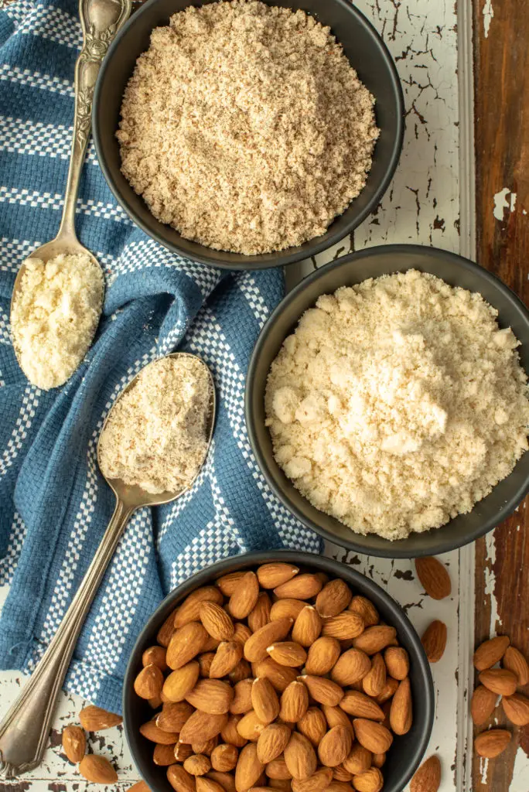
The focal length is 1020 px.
The breadth of the almond flour @ 159,426 is about 2 inches.
The almond flour @ 159,426 is at a depth of 18 inches.
